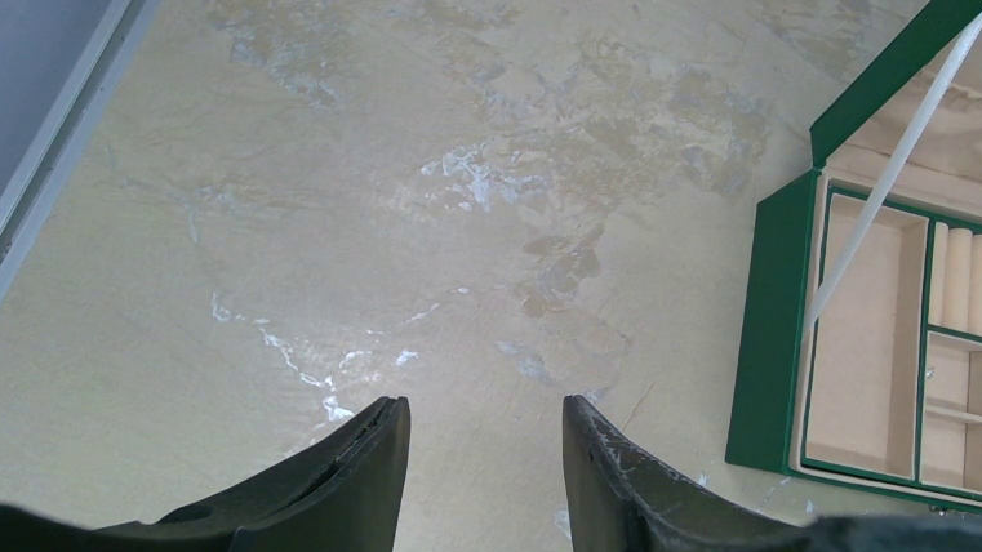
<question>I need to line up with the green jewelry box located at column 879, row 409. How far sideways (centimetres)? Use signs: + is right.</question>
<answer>21.2</answer>
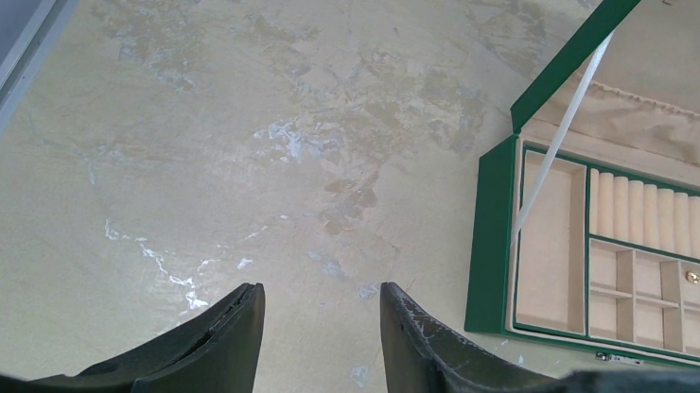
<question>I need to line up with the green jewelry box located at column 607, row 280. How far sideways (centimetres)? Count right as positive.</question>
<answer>24.2</answer>
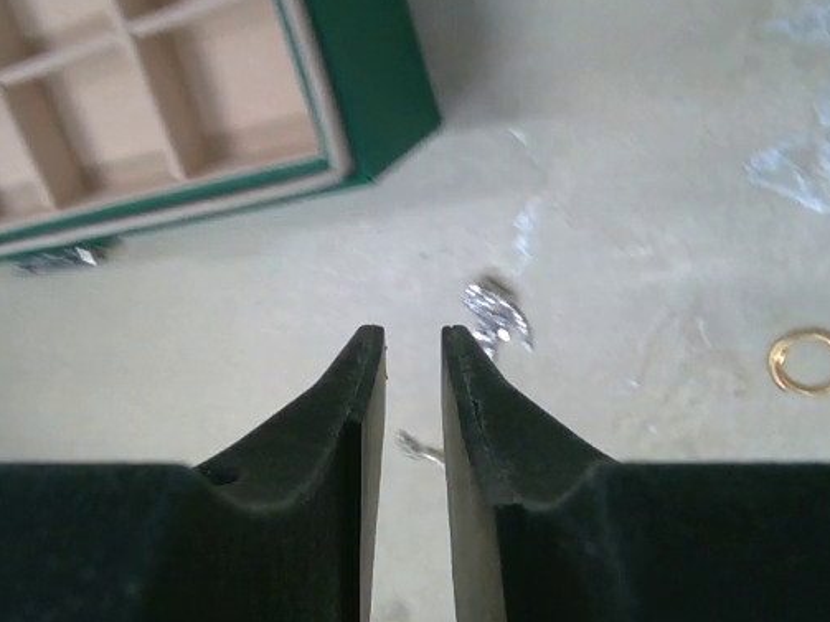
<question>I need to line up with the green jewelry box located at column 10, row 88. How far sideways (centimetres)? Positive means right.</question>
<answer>-11.4</answer>
